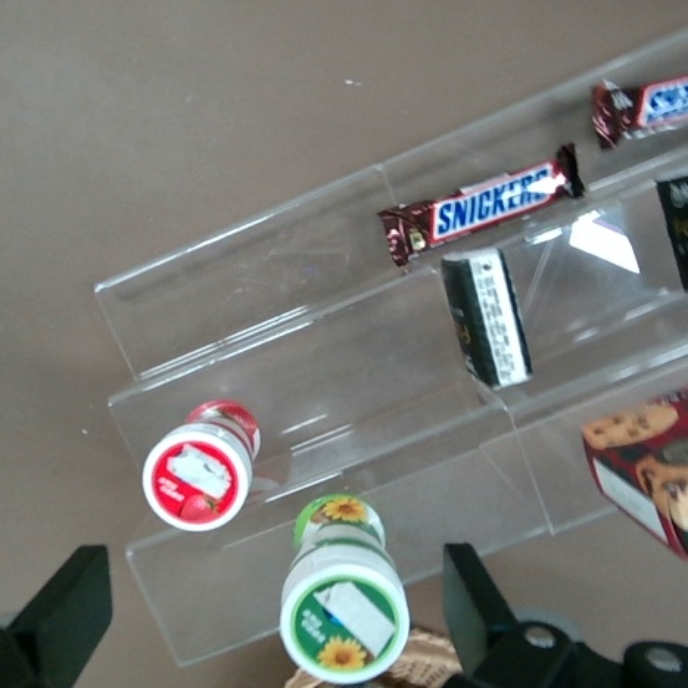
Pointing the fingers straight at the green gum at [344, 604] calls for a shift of two centimetres right and six centimetres down.
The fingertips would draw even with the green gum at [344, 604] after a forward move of seven centimetres.
